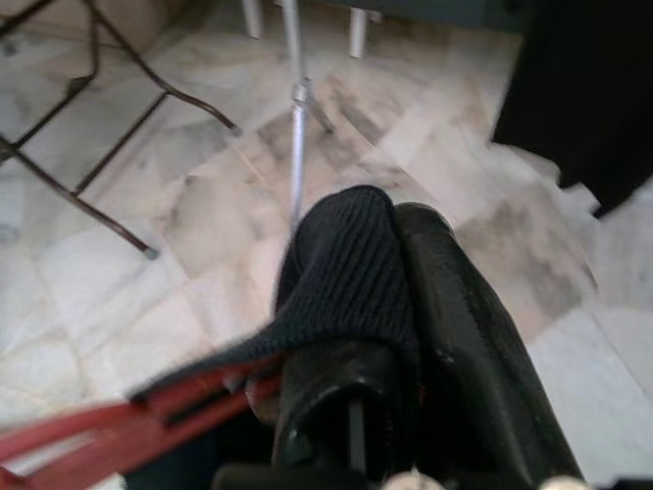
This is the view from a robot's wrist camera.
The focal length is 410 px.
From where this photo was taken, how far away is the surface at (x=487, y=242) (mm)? 969 mm
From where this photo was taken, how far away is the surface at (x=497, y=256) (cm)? 95.1 cm
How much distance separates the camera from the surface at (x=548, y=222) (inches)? 39.2 in
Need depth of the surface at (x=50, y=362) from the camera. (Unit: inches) 33.4 in
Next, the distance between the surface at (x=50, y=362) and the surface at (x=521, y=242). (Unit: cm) 107.7 cm
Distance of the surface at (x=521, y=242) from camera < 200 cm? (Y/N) Y
